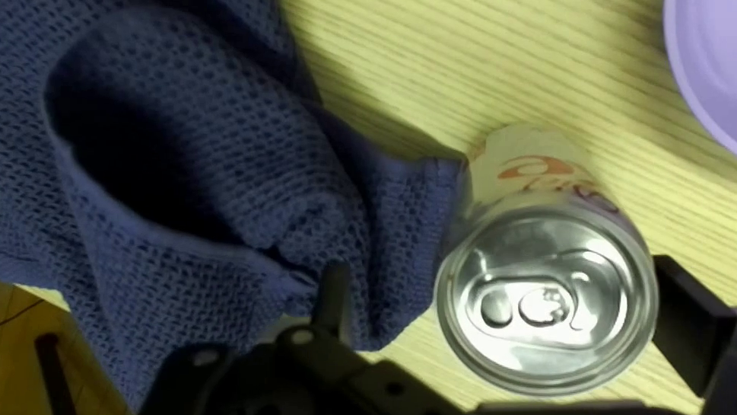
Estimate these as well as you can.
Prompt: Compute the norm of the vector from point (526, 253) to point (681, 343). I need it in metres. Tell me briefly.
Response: About 0.045 m, straight-line.

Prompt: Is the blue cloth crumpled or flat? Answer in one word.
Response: Crumpled

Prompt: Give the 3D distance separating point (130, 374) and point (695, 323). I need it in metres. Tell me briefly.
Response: ~0.207 m

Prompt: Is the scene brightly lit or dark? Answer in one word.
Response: Bright

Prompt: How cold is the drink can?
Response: The photo can't show the can's temperature.

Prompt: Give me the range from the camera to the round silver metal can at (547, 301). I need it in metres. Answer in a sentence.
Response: I'd estimate 0.139 m.

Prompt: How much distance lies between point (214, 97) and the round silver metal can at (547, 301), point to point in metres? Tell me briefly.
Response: Approximately 0.135 m.

